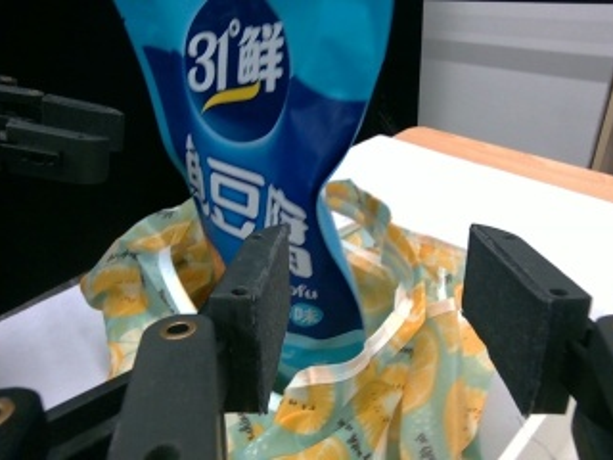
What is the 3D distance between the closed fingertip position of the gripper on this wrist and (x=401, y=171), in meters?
0.403

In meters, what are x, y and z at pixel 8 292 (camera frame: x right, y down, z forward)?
(-0.831, 0.175, 1.236)

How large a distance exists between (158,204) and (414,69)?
0.976m

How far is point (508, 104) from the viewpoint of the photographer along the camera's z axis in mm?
1430

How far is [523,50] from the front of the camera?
1.306 meters

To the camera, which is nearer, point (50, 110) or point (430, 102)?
point (50, 110)

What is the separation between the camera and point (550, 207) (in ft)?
1.291

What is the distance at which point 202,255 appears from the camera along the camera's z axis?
304 mm

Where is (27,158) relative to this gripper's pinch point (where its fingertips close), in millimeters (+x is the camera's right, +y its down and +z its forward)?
(-149, -40, 96)

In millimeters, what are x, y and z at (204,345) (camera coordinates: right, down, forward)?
(-16, 18, 66)

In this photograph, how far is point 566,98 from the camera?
1.274 meters

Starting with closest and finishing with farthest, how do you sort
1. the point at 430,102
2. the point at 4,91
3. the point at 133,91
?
1. the point at 4,91
2. the point at 133,91
3. the point at 430,102

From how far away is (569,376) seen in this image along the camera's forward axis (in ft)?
0.211

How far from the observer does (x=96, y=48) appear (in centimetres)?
109.0

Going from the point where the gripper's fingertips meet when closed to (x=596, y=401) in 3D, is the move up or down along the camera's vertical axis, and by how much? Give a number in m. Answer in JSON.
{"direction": "down", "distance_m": 0.019}

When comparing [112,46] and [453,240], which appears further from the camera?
[112,46]

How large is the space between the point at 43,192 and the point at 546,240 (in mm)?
1239

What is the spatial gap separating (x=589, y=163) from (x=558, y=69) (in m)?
0.328

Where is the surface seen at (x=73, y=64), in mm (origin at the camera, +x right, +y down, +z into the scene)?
(-571, -409, 1073)

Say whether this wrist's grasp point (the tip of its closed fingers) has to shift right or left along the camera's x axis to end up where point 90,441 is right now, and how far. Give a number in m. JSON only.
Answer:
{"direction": "left", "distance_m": 0.050}

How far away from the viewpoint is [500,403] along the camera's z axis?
9.31 inches

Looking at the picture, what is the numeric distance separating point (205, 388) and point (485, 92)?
165.7 centimetres

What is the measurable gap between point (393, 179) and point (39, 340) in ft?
1.226

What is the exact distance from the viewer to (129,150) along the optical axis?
49.72 inches

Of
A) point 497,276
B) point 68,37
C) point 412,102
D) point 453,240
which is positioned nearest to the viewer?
point 497,276

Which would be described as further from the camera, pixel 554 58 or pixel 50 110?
pixel 554 58

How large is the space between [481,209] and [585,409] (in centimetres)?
37.5
